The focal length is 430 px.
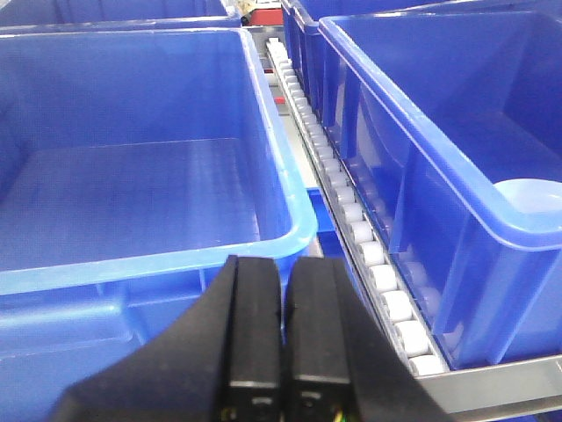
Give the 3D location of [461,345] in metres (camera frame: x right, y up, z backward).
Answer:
(0.152, -0.123, -0.348)

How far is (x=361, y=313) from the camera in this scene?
0.097 m

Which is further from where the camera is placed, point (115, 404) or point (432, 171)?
point (432, 171)

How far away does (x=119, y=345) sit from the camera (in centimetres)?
24.6

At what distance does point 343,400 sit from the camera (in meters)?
0.079

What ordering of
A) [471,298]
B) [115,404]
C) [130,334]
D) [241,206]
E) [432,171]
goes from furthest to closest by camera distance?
[241,206] → [432,171] → [471,298] → [130,334] → [115,404]

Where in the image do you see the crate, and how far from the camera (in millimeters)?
(457, 132), 685 millimeters

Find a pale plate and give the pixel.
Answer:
(531, 196)

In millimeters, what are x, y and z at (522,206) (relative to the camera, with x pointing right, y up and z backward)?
(299, -17, -519)

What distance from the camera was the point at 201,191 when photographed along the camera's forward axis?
55.2 cm

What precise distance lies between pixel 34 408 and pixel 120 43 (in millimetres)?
428

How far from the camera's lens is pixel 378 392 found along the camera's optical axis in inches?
2.89

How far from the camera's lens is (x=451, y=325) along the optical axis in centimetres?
35.7

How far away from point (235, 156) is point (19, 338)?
16.24 inches

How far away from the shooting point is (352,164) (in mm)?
602

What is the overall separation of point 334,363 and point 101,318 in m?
0.184

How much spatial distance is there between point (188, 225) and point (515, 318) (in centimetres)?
33.4

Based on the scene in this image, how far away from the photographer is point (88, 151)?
2.042 feet

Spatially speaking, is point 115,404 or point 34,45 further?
point 34,45
